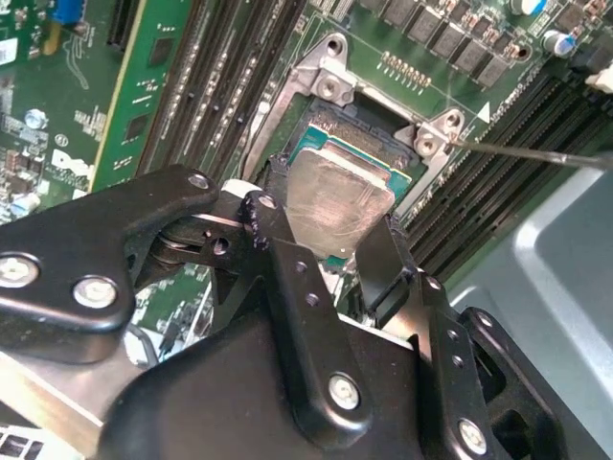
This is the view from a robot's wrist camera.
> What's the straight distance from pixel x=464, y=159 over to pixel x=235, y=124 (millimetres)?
Approximately 98 millimeters
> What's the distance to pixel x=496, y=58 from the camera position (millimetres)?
Approximately 134 millimeters
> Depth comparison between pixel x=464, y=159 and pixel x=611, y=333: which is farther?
Pixel x=464, y=159
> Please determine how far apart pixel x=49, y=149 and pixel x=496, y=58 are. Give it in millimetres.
Approximately 183 millimeters
